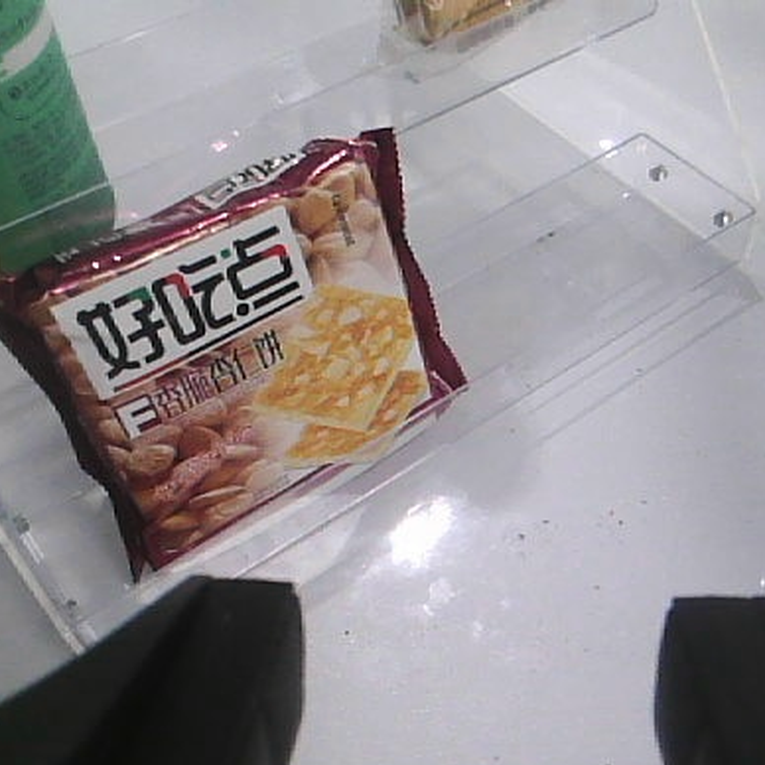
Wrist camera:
narrower than 7.9 centimeters, the snack bag seen at (241, 346)?
Answer: no
Could you estimate how far the snack bag seen at (241, 346) is from the camera? Reply in plain English.
Answer: Roughly 32.6 centimeters from the viewpoint.
